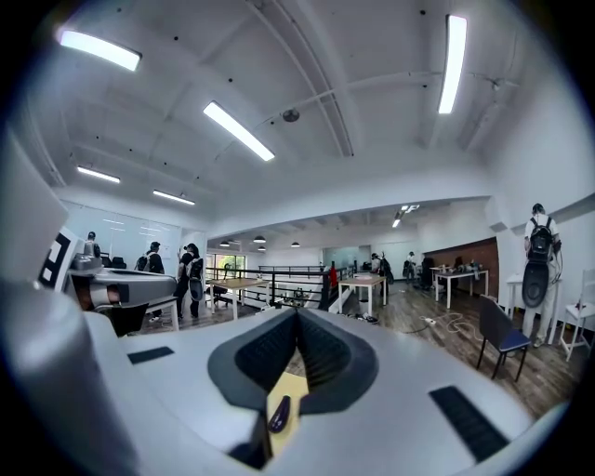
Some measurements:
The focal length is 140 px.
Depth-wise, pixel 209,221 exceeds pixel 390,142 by 2.7 m.
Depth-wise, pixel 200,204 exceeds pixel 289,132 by 2.3 m.
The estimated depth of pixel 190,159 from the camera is 2.9 m.
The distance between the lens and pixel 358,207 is 2.6 m.
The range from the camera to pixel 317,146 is 2.8 m.
